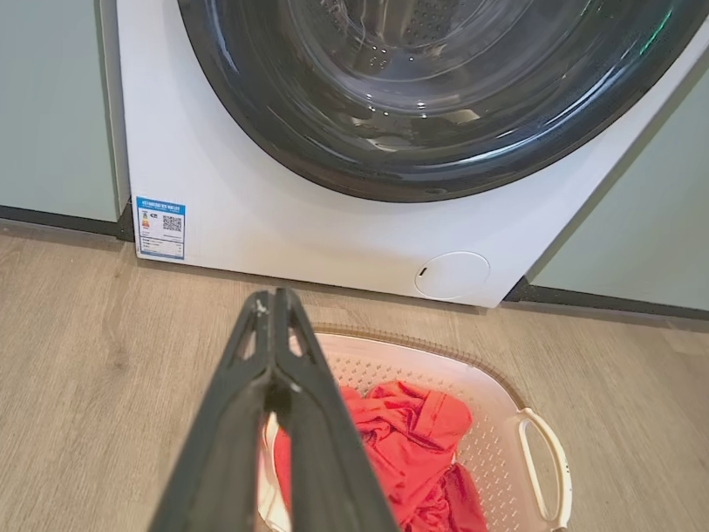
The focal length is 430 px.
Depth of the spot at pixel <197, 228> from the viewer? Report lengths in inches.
About 23.1 inches

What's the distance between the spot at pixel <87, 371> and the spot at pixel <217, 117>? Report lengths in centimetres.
About 36.1 centimetres

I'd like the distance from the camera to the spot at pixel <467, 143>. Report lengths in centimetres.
About 49.7 centimetres

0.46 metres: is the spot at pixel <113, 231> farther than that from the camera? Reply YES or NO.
YES

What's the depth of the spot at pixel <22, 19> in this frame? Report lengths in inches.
About 14.6 inches

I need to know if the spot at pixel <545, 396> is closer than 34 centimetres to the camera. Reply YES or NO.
NO

